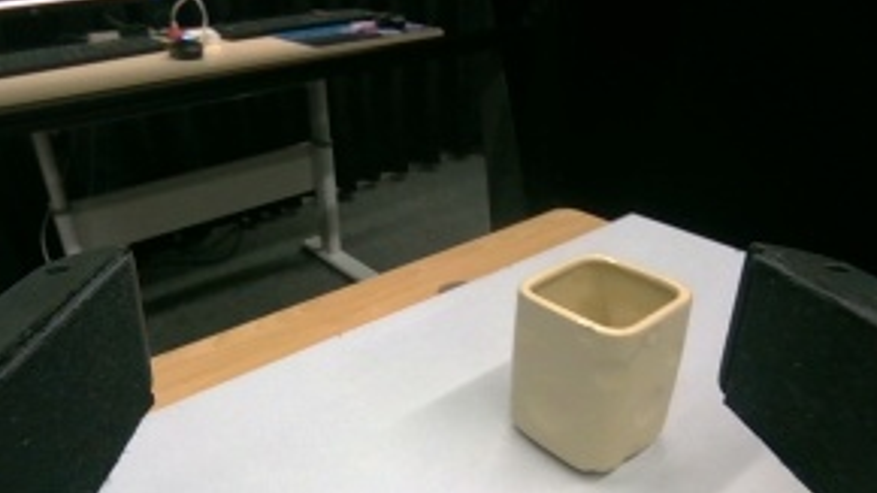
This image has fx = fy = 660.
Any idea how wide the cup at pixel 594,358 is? 0.096 metres
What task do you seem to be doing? I seem to be reaching towards a cream-coloured cup, probably to pick it up, though a single photo can't confirm that.
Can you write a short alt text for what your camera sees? A square cream ceramic cup stands on a white-covered table between two dark gripper jaws, with a desk in the background.
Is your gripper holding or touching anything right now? No, the gripper's jaws are open and aren't touching anything.
